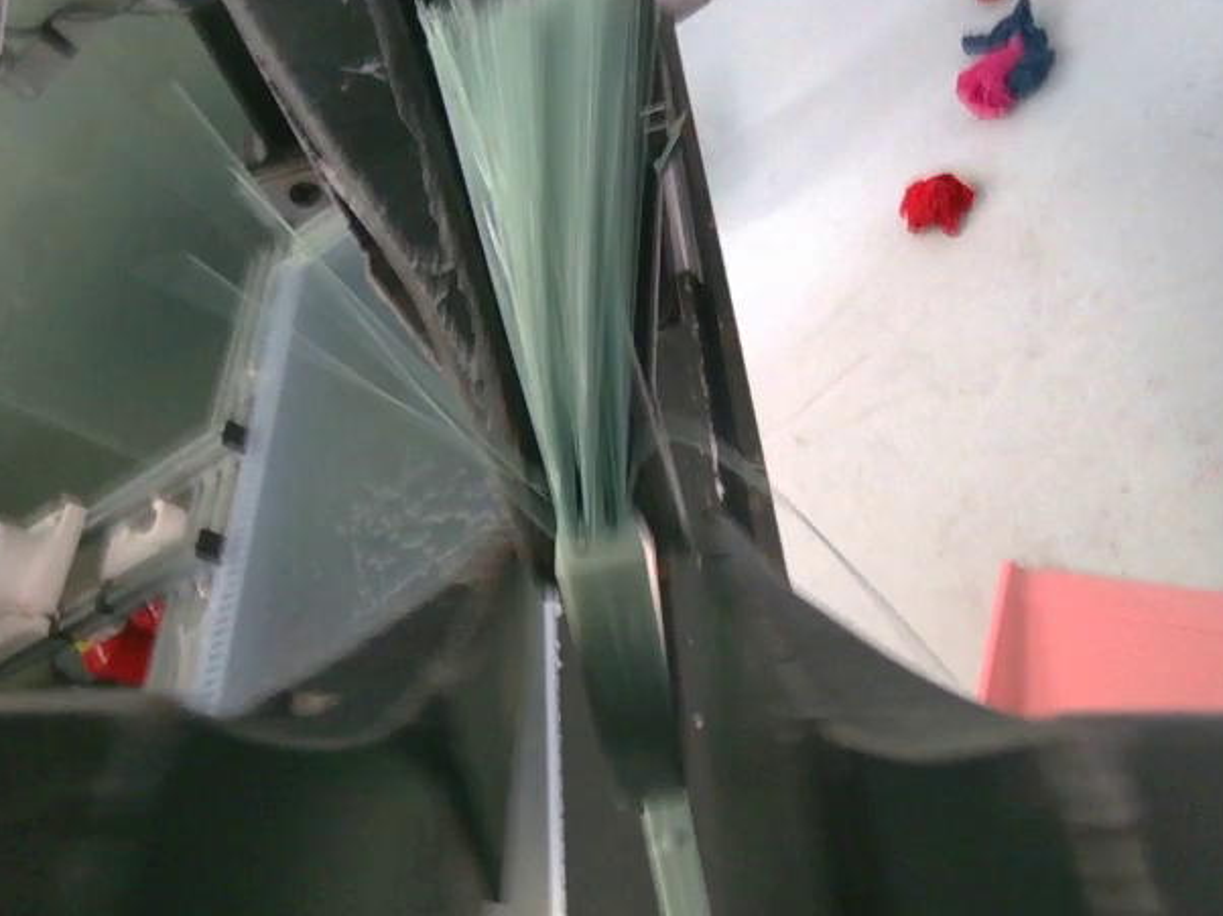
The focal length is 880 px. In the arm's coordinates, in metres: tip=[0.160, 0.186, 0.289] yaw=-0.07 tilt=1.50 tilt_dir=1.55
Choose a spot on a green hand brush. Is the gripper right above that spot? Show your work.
Green hand brush: at (537, 41)
Spot straight below the gripper: (1013, 799)
Gap right in the image ≈ 0.034 m, after correcting for the viewing angle (in raw pixels, the point is left of the landing spot)
Gap up in the image ≈ 0.023 m
Image right, in the arm's axes = (cos(yaw), sin(yaw)) = (cos(-0.07), sin(-0.07)) = (0.998, -0.070)
Image up, in the arm's axes = (-sin(yaw), cos(yaw)) = (0.070, 0.998)
Move = gap right × image right + gap up × image up = 0.034 × (0.998, -0.070) + 0.023 × (0.070, 0.998) = (0.036, 0.021) m
New position = tip + move = (0.160, 0.186) + (0.036, 0.021) = (0.196, 0.207) m
Distance to move = √(0.036² + 0.021²) = 0.042 m
Lined up (within 0.02 m)? 0.042 ≥ 0.02, so no
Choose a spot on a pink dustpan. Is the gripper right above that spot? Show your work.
Pink dustpan: at (1104, 642)
Spot straight below the gripper: (1013, 799)
Gap right in the image ≈ 0.048 m
Gap up in the image ≈ 0.054 m
Image right, in the arm's axes = (cos(yaw), sin(yaw)) = (cos(-0.07), sin(-0.07)) = (0.998, -0.070)
Image up, in the arm's axes = (-sin(yaw), cos(yaw)) = (0.070, 0.998)
Move = gap right × image right + gap up × image up = 0.048 × (0.998, -0.070) + 0.054 × (0.070, 0.998) = (0.052, 0.051) m
New position = tip + move = (0.160, 0.186) + (0.052, 0.051) = (0.212, 0.237) m
Distance to move = √(0.052² + 0.051²) = 0.073 m
Lined up (within 0.02 m)? 0.073 ≥ 0.02, so no
